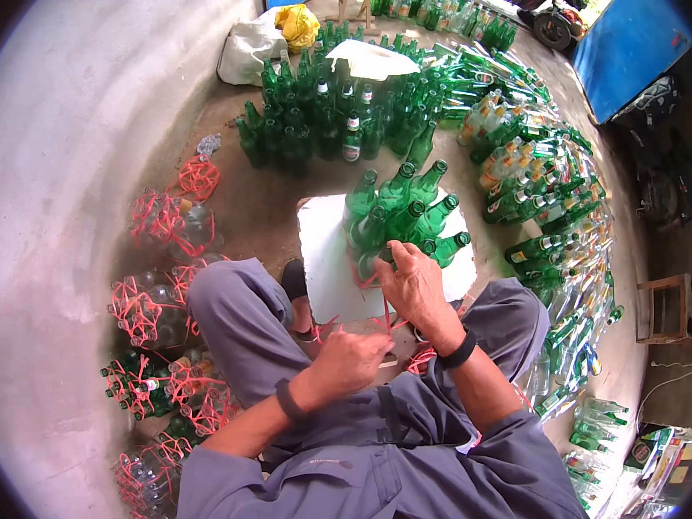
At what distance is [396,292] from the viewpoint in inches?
13.68

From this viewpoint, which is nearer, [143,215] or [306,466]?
[306,466]

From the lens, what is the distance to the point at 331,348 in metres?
0.338

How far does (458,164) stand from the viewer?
0.971m

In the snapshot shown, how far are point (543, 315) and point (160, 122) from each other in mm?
1256

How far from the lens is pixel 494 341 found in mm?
395

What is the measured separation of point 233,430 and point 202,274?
9.32 inches

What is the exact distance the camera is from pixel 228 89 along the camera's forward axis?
0.973m

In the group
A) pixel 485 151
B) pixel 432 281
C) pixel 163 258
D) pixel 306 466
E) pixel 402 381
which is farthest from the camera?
pixel 485 151

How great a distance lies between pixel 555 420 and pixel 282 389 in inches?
50.25

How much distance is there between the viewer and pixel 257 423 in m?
0.293

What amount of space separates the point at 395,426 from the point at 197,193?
97.1 centimetres

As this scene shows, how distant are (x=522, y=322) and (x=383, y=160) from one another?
30.32 inches

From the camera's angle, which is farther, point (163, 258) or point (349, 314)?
point (163, 258)

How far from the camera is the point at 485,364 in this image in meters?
0.311

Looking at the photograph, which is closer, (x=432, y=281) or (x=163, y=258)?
(x=432, y=281)

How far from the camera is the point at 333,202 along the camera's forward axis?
69.2 centimetres

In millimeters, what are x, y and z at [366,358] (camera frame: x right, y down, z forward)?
(26, 125, 319)

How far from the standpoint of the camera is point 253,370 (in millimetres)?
373

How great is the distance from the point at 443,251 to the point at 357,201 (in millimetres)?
194

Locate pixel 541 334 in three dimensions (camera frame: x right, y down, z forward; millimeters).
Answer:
(340, 132, 361)

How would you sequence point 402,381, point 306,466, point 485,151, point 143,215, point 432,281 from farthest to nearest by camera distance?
point 485,151, point 143,215, point 402,381, point 432,281, point 306,466

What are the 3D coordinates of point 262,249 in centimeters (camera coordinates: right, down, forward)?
(-27.8, -3.4, 86.2)
